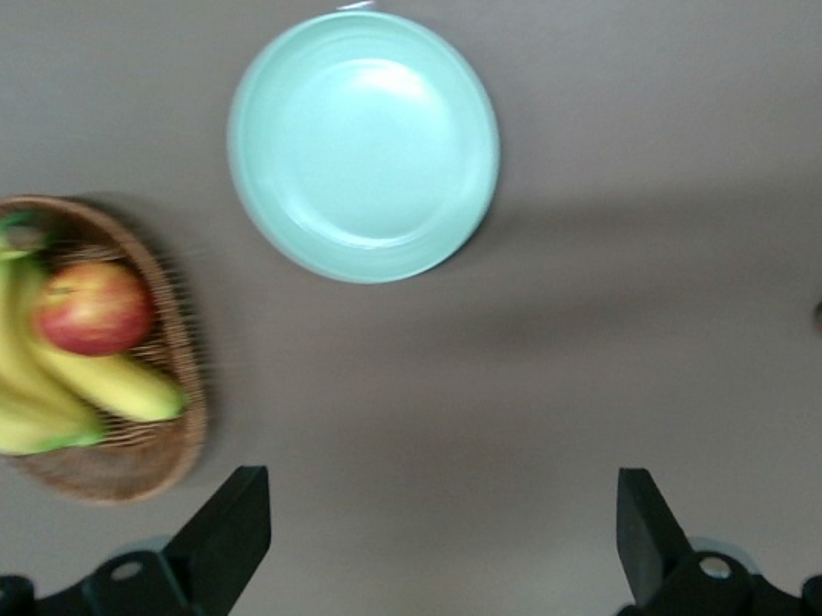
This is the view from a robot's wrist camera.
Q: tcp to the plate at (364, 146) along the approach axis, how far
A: 0.302 m
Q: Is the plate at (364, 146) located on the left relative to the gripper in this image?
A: yes
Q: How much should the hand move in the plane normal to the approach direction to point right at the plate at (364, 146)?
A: left 0.081 m, up 0.122 m
